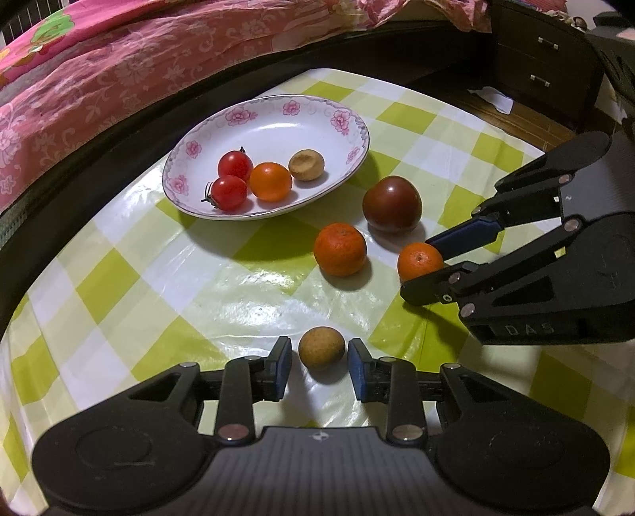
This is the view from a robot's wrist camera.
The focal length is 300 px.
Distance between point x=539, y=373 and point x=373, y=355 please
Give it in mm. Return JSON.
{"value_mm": 115}
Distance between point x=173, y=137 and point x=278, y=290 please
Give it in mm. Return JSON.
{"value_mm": 235}
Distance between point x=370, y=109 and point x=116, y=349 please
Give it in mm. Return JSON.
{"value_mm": 350}
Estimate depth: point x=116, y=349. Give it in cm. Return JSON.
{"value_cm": 17.2}
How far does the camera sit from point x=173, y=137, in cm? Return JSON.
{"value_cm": 28.1}
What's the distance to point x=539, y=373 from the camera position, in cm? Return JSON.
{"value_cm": 14.6}
